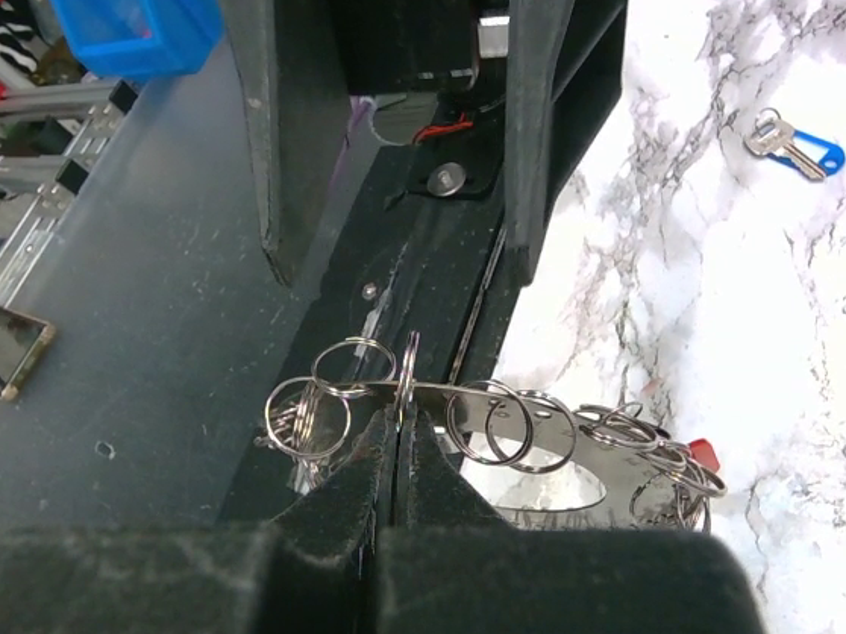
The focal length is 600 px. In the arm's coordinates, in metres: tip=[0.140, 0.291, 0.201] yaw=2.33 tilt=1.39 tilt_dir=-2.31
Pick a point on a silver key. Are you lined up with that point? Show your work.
Silver key: pixel (773, 135)
Spot straight below the gripper: (549, 551)
Error right in the picture ≈ 0.162 m
Error up in the picture ≈ 0.225 m
Picture right, in the arm's axes = (cos(yaw), sin(yaw)) = (cos(2.33), sin(2.33)) = (-0.688, 0.725)
Picture up, in the arm's axes = (-sin(yaw), cos(yaw)) = (-0.725, -0.688)
Move = error right × picture right + error up × picture up = 0.162 × (-0.688, 0.725) + 0.225 × (-0.725, -0.688) = (-0.275, -0.037) m
New position = tip + move = (0.140, 0.291) + (-0.275, -0.037) = (-0.135, 0.254) m
Distance to move = √((-0.275)² + (-0.037)²) = 0.277 m
Lined up (within 0.02 m)? 0.277 ≥ 0.02, so no
